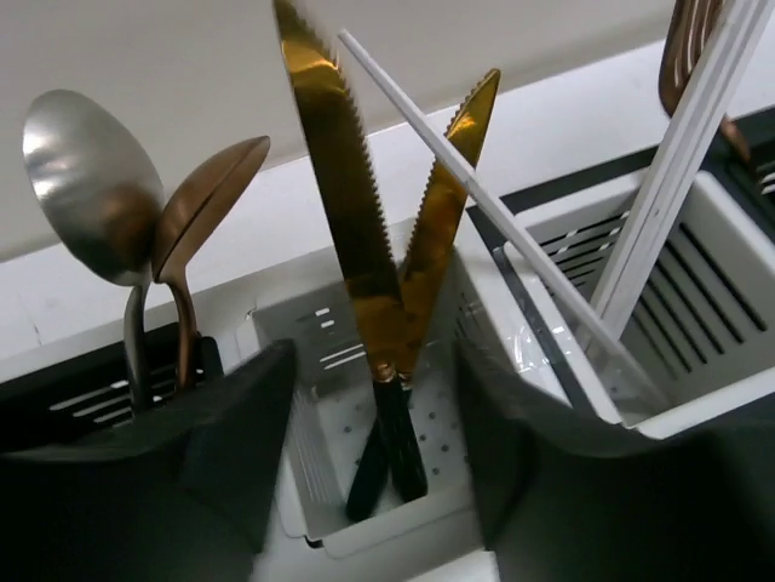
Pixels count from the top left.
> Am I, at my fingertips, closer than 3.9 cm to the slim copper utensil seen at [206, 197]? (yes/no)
No.
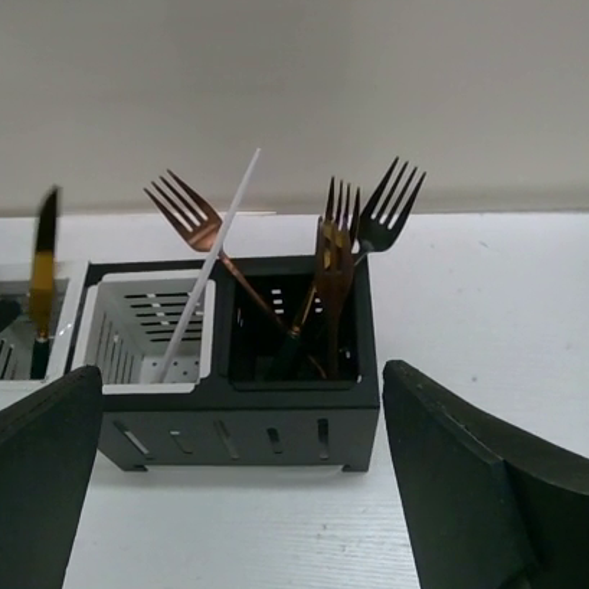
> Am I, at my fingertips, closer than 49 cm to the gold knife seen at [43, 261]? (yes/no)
Yes.
